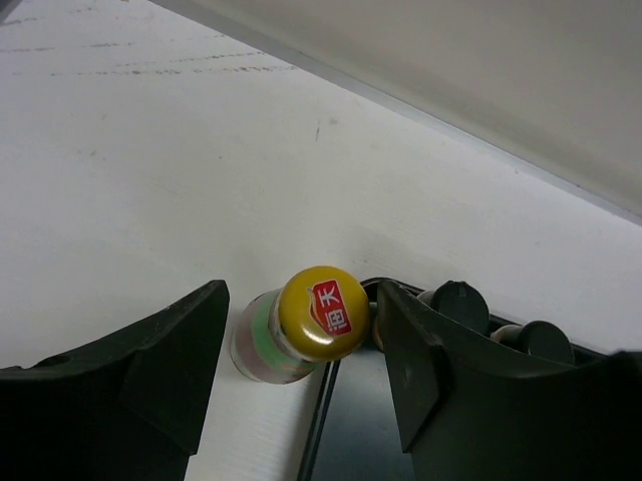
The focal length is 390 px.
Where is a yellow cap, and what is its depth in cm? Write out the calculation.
Location: (324, 313)
Endpoints: (324, 267), (324, 360)
Span in pixels = 360 - 267 = 93 px
True span ~ 3.2 cm
Depth = focal length * true span / span in pixels = 390 * 3.2 / 93 = 13.4 cm
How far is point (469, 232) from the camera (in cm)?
39.1
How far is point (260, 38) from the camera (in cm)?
40.4
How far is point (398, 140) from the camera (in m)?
0.40
